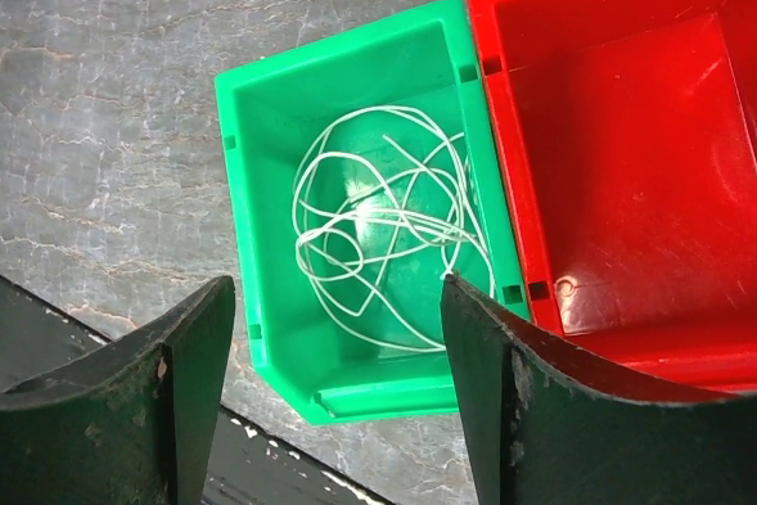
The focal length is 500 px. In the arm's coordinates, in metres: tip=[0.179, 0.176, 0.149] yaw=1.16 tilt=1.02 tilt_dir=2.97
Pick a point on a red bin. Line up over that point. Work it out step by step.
Red bin: pixel (618, 46)
Spot straight below the gripper: (426, 281)
Offset right in the picture ≈ 0.101 m
Offset up in the picture ≈ 0.115 m
Picture right, in the arm's axes = (cos(yaw), sin(yaw)) = (cos(1.16), sin(1.16)) = (0.399, 0.917)
Picture up, in the arm's axes = (-sin(yaw), cos(yaw)) = (-0.917, 0.399)
Move = offset right × picture right + offset up × picture up = 0.101 × (0.399, 0.917) + 0.115 × (-0.917, 0.399) = (-0.065, 0.139) m
Target = tip + move = (0.179, 0.176) + (-0.065, 0.139) = (0.114, 0.315) m
Length of the move = √((-0.065)² + 0.139²) = 0.153 m
Already lined up (within 0.02 m)? 0.153 ≥ 0.02, so no
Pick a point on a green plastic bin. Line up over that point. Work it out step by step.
Green plastic bin: pixel (413, 59)
Spot straight below the gripper: (426, 281)
Offset right in the picture ≈ 0.007 m (measured in the arm's xy plane; from this camera angle, the point appears left of the landing spot)
Offset up in the picture ≈ 0.104 m
Picture right, in the arm's axes = (cos(yaw), sin(yaw)) = (cos(1.16), sin(1.16)) = (0.399, 0.917)
Picture up, in the arm's axes = (-sin(yaw), cos(yaw)) = (-0.917, 0.399)
Move = offset right × picture right + offset up × picture up = 0.007 × (0.399, 0.917) + 0.104 × (-0.917, 0.399) = (-0.093, 0.048) m
Target = tip + move = (0.179, 0.176) + (-0.093, 0.048) = (0.086, 0.224) m
Length of the move = √((-0.093)² + 0.048²) = 0.105 m
Already lined up (within 0.02 m)? 0.105 ≥ 0.02, so no
